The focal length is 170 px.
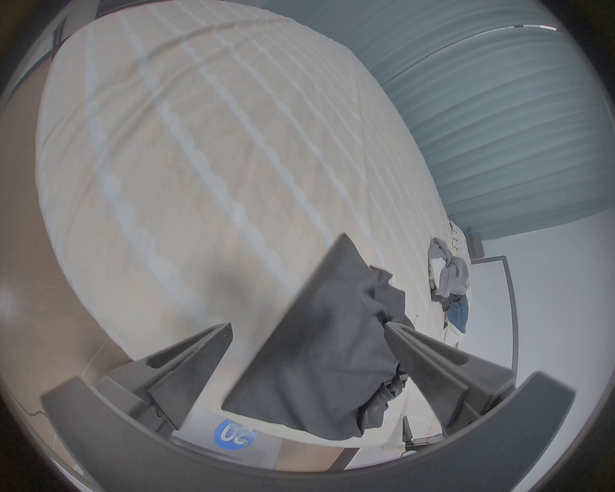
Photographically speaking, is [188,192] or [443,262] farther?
[443,262]

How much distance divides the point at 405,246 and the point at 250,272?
356 mm

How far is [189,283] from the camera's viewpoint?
4.20 inches

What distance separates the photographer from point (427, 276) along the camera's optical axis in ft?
1.460

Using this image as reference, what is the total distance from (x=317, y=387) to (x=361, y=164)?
352 millimetres

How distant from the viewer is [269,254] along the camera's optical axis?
153mm

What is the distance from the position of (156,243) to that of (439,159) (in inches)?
67.91

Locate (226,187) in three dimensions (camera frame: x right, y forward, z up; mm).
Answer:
(-72, 136, 53)

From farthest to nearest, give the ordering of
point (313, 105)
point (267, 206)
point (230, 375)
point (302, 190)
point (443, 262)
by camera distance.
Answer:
point (443, 262) → point (313, 105) → point (302, 190) → point (267, 206) → point (230, 375)

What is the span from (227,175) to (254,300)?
0.380 feet

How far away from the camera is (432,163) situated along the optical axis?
1120 millimetres

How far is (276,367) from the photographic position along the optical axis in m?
0.123

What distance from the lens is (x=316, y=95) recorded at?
254mm

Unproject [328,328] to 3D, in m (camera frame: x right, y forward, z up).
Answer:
(0.022, 0.156, -0.082)

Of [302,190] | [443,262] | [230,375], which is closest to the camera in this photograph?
[230,375]

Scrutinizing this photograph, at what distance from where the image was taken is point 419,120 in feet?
3.152

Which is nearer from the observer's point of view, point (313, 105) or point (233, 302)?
point (233, 302)

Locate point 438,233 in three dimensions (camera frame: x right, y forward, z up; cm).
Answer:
(62.6, 65.9, 6.0)

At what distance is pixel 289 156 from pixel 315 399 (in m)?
0.280

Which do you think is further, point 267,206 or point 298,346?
point 267,206

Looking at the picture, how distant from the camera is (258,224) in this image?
15.1 cm

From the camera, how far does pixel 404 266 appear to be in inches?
13.24

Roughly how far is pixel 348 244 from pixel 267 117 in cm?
19.7
